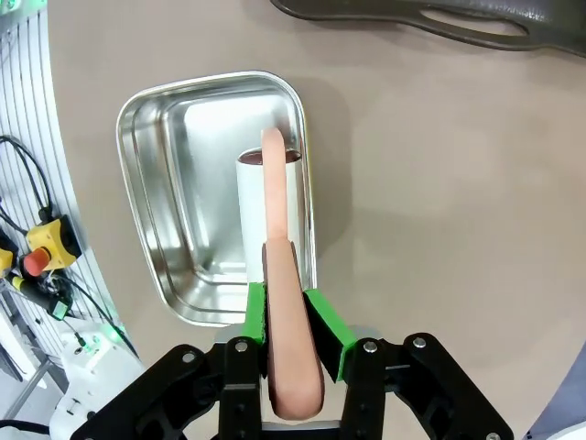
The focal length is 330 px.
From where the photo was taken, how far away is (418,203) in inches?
9.85

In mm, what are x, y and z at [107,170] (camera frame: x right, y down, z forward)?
(-172, -51, 270)

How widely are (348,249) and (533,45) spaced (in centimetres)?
21.7

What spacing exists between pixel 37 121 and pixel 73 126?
0.27m

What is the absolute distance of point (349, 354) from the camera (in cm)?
10.7

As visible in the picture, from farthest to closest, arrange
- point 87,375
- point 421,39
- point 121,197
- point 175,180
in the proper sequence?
point 87,375 → point 121,197 → point 175,180 → point 421,39

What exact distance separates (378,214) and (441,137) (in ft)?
0.26

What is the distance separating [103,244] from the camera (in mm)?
305

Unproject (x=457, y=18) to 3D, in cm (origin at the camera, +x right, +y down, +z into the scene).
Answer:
(11.7, -14.8, 18.6)

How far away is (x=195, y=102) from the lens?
23.4 centimetres

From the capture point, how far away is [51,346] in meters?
0.67

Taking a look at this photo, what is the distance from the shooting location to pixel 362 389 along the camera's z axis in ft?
0.27

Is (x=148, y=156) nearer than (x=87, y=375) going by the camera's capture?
Yes

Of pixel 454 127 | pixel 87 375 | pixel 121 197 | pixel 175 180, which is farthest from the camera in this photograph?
pixel 87 375

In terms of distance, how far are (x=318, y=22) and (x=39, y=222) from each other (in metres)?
0.58

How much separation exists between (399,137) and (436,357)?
0.575ft

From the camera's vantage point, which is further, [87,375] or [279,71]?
[87,375]

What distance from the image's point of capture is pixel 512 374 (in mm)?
322

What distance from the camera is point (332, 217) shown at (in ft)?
0.86

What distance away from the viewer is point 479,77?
0.664 ft

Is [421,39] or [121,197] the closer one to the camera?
[421,39]

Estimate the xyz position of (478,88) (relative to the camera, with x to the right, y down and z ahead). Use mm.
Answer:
(136, -101, 206)

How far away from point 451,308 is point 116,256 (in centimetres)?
33.8
